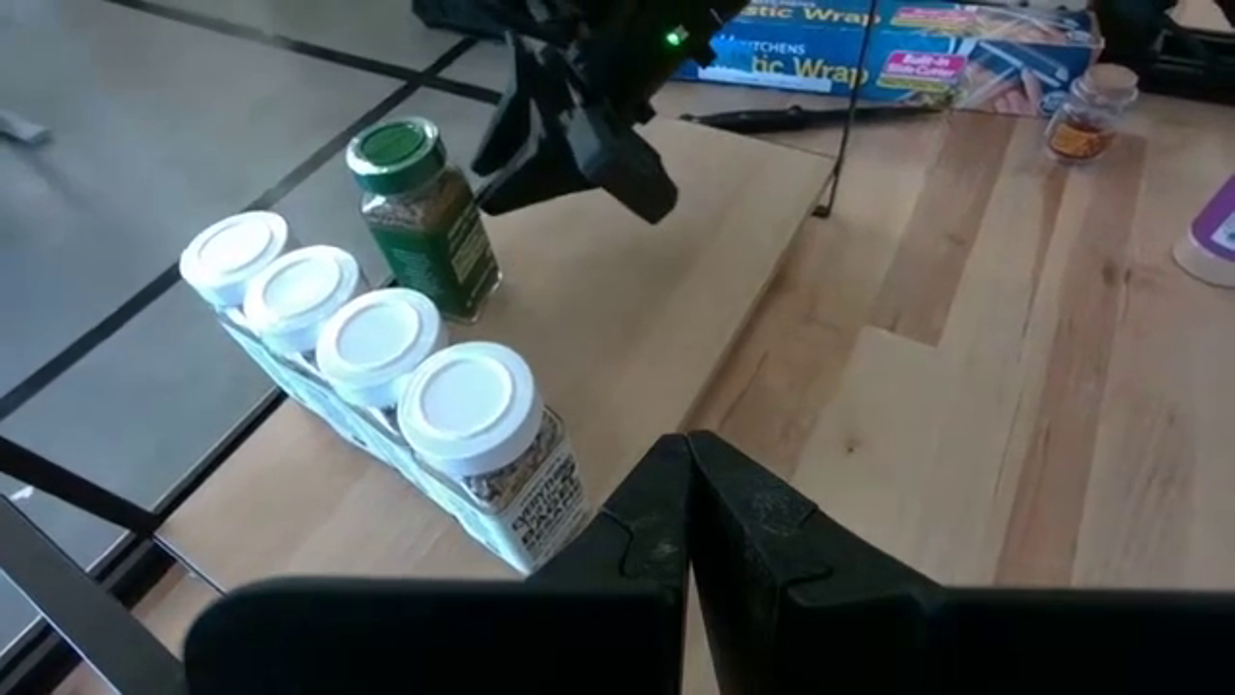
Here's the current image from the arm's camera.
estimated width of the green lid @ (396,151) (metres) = 0.042
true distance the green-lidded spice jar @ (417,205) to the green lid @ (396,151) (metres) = 0.026
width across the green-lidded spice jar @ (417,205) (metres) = 0.052
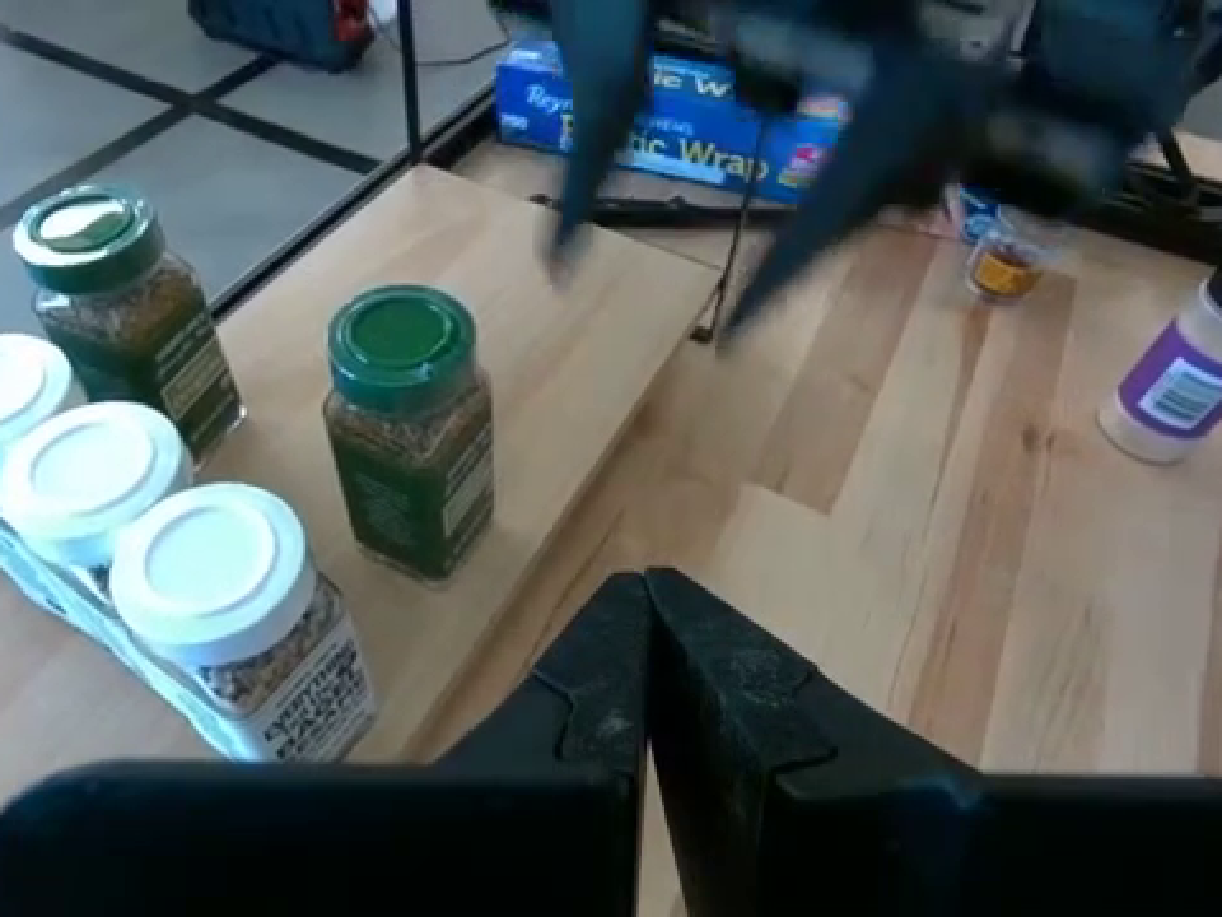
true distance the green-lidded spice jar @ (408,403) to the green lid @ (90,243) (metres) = 0.123
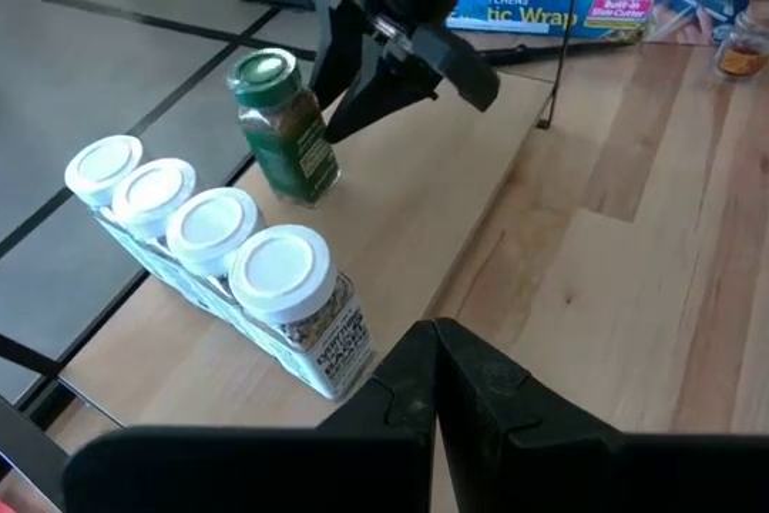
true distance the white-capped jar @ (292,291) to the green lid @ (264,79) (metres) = 0.154
